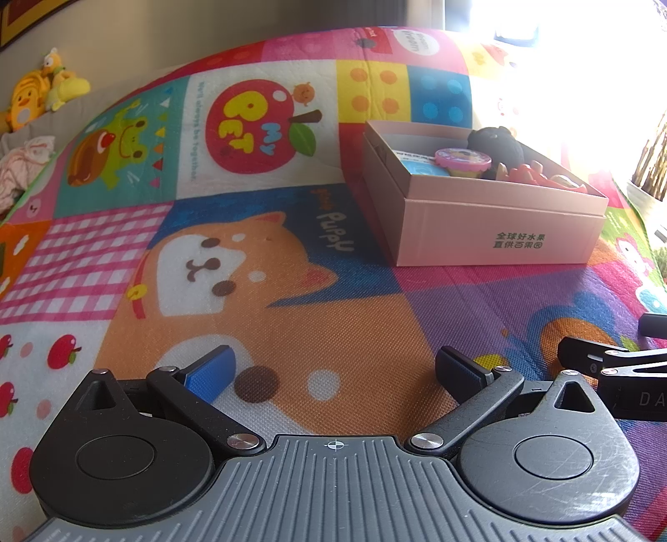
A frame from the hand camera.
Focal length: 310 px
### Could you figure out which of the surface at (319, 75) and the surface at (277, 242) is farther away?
the surface at (319, 75)

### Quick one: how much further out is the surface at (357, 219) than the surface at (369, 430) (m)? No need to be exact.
Roughly 0.15 m farther from the camera.

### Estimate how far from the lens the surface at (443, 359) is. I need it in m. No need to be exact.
It's about 0.13 m away.

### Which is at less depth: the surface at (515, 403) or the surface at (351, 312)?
The surface at (515, 403) is nearer.

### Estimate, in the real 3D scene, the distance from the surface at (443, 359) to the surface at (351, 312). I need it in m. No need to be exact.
That's roughly 0.07 m.

